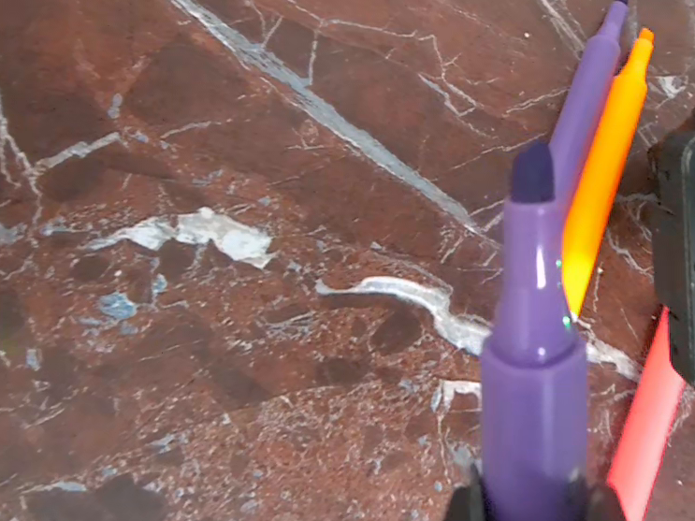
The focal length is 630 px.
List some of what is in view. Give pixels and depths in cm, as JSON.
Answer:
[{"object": "held purple pen", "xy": [533, 384], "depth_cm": 7.8}]

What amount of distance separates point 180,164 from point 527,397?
0.623ft

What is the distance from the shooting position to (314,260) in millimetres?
238

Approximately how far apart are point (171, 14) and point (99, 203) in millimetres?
69

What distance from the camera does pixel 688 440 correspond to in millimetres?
221

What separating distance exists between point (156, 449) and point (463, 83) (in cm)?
15.5

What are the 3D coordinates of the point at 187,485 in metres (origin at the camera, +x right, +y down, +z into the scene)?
(-0.044, 0.063, 0.231)

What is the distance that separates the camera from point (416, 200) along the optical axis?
0.24 metres

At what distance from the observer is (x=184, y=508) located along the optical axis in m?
0.23

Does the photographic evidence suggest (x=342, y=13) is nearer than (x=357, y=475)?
No

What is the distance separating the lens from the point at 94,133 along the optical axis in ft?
0.81

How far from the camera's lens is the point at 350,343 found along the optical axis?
233mm

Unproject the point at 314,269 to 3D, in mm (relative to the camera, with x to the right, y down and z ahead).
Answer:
(-9, 2, 237)

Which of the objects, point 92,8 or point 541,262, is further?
point 92,8

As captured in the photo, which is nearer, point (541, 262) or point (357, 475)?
point (541, 262)

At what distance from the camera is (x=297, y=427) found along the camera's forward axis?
23.1cm

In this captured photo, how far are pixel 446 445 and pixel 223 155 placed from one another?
0.12m

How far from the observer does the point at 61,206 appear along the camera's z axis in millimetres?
245
